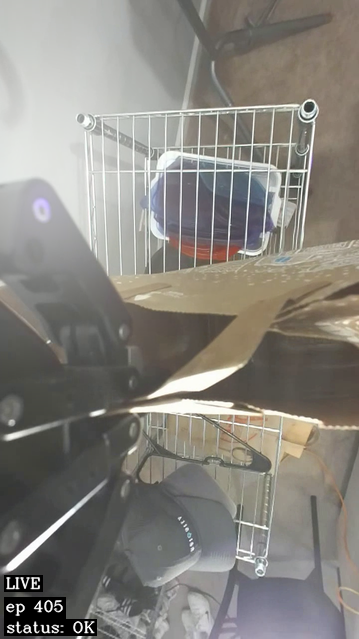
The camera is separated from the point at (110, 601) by 208 cm.
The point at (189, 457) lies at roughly 81 cm from the camera.
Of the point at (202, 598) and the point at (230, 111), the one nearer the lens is the point at (230, 111).
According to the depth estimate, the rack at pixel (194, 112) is 63 cm from the camera.
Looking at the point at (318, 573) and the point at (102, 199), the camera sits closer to the point at (102, 199).
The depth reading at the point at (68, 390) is 9 cm.
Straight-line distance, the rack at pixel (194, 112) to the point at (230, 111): 6 cm.
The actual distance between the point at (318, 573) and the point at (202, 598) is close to 95 cm.
